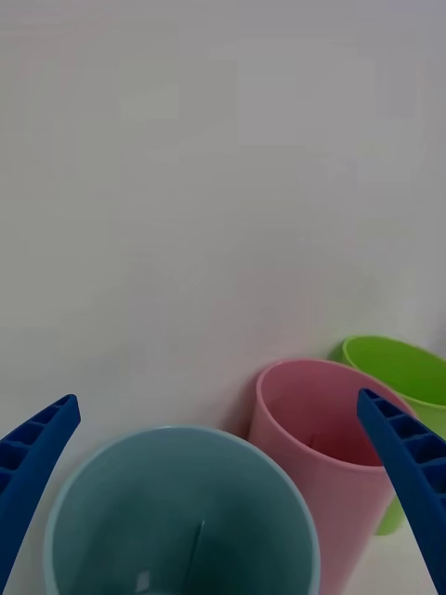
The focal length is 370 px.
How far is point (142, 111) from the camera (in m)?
0.223
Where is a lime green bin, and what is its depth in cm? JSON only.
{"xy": [422, 378], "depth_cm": 53.3}
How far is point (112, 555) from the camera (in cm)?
30.0
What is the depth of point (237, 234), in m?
0.310
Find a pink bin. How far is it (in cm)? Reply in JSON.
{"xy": [311, 422], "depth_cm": 47.2}
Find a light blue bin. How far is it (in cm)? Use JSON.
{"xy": [180, 511], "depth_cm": 31.9}
